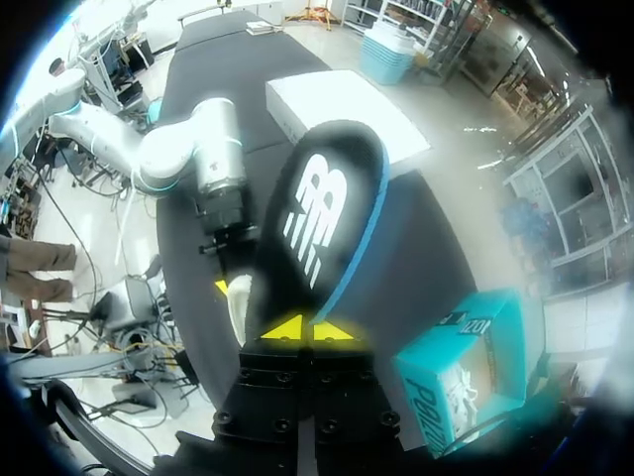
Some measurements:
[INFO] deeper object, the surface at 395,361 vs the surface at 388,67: The surface at 388,67
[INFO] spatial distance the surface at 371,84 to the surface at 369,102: 0.113m
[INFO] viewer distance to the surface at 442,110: 1.866m
